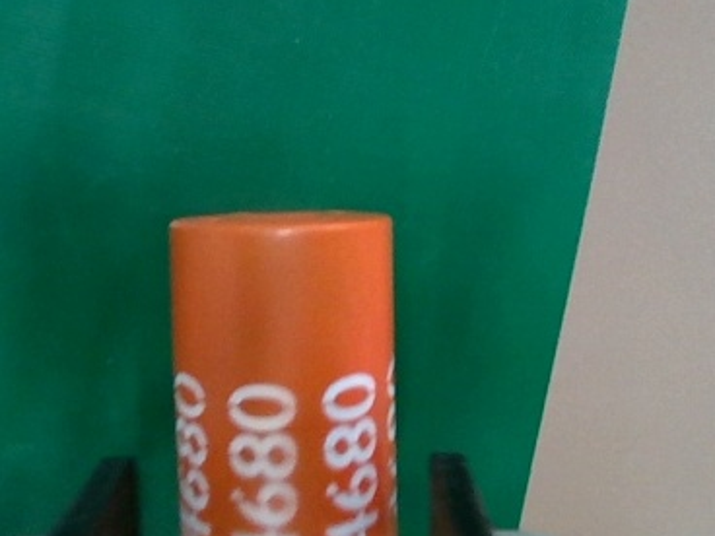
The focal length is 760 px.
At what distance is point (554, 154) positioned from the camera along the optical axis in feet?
0.62

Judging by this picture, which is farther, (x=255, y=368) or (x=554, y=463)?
(x=554, y=463)

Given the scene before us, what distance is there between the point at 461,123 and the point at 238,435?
0.309ft

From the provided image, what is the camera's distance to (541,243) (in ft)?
0.62

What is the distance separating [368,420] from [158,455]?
2.44 inches

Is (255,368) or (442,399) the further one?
(442,399)

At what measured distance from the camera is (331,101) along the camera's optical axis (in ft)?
0.56

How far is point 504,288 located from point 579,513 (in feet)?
0.46

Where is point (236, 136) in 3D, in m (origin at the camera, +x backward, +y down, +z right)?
(-0.168, -0.030, -0.027)

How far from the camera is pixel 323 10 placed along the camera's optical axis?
169mm

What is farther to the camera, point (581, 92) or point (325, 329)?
point (581, 92)

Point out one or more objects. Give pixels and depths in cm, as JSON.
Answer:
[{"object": "orange can", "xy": [286, 434], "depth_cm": 12.7}]

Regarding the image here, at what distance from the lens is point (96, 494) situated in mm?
141

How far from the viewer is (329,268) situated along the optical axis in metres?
0.13

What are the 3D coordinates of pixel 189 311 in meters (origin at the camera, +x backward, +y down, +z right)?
(-0.131, 0.007, -0.029)

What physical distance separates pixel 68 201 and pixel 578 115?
12.4 centimetres

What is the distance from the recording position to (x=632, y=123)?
27.6cm

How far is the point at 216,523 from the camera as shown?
132mm
